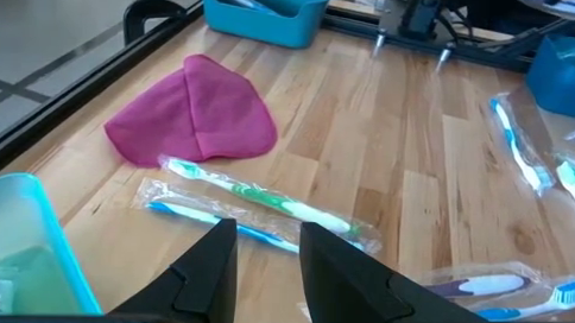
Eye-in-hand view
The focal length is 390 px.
Camera-to-blue-and-white toothbrush located at [536, 173] range in centimeters?
Answer: around 40.6cm
How far must I translate sideways so my jaws align with the blue-and-white toothbrush located at [536, 173] in centimeters?
Answer: 31.1cm right
